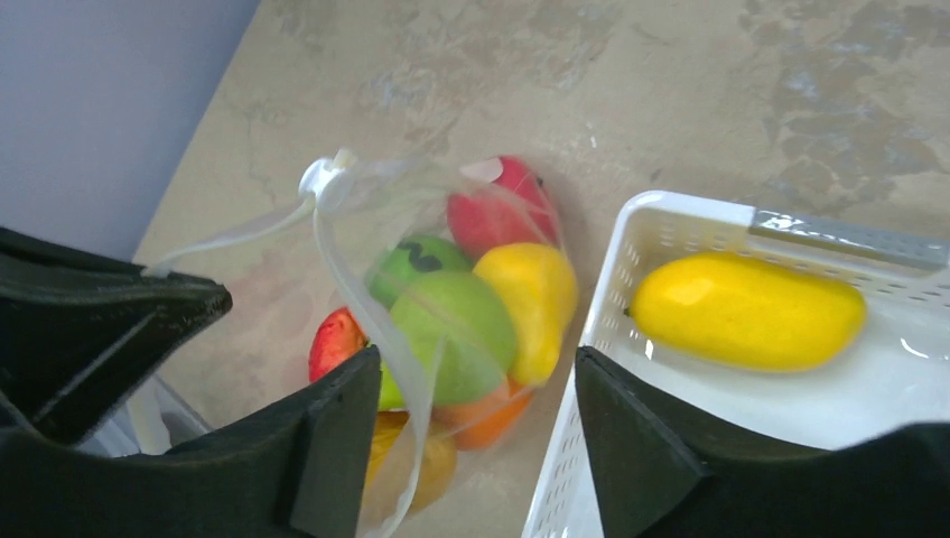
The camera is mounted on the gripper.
Q1. Would choosing the glossy yellow fruit @ [743, 313] be an error if the request was for whichever of the glossy yellow fruit @ [743, 313] and the red apple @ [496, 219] is further right in the image?
[1] yes
[2] no
A1. [2]

Q2. Rotate the picture 270 degrees clockwise. Does the glossy yellow fruit @ [743, 313] end up above or below the red apple?
[1] below
[2] above
A2. [2]

